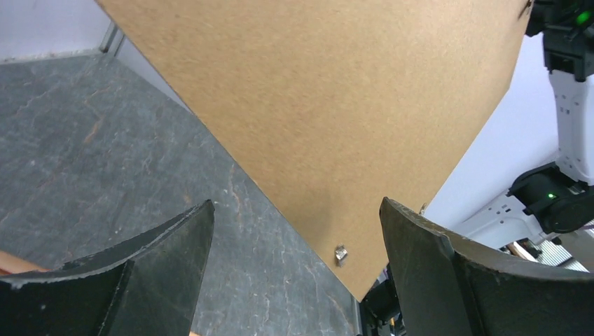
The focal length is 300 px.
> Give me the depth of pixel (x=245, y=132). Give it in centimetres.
9.8 centimetres.
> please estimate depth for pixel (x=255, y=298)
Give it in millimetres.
444 millimetres.
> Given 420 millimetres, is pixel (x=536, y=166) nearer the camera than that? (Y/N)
N.
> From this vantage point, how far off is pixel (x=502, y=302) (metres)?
0.063 metres.
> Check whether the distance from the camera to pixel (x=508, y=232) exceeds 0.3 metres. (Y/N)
Y.
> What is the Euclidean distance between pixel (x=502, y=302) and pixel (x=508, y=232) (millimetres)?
520 millimetres.
